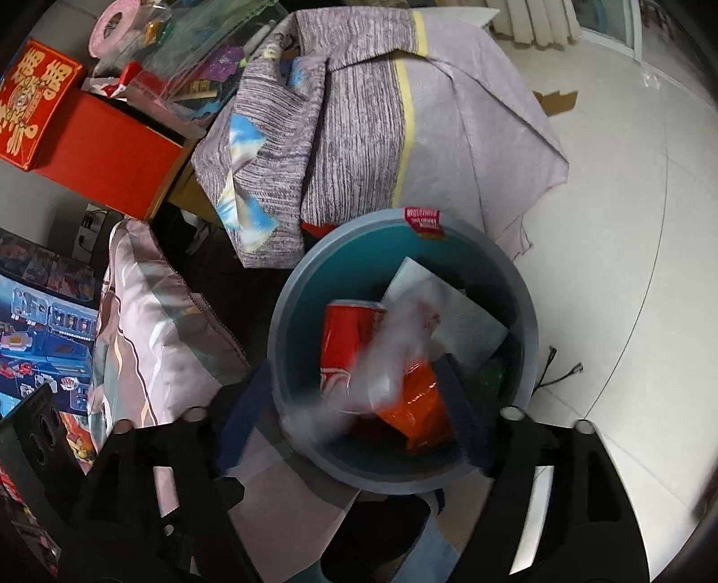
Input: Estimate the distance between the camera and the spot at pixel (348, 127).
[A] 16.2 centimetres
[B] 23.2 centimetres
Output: B
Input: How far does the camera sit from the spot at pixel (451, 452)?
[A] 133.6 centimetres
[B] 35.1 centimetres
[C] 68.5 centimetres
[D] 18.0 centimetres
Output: D
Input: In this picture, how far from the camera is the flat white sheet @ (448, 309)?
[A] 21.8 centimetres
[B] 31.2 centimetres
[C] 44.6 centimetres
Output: A
